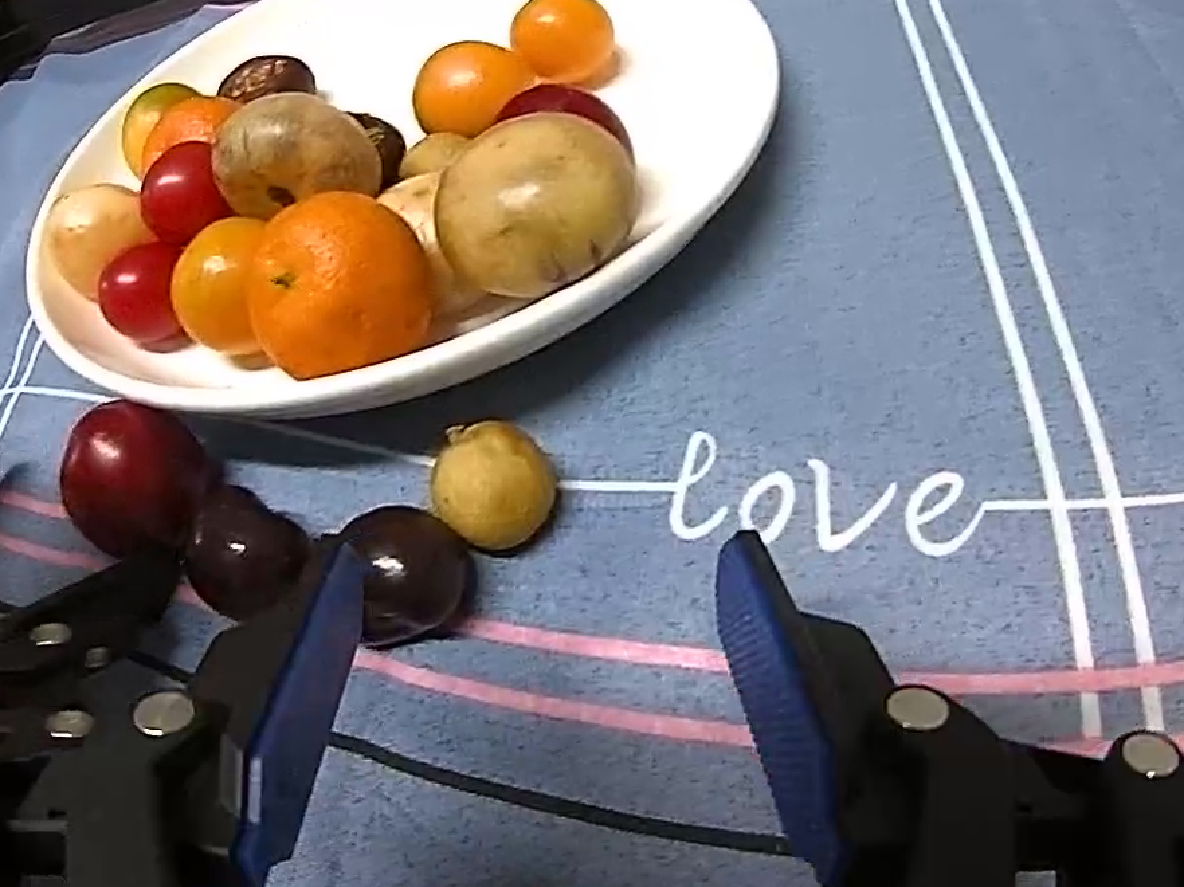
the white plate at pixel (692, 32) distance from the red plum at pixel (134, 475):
21.8 cm
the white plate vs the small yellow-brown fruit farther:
The white plate
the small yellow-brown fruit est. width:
2.8 cm
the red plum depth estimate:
17.4 cm
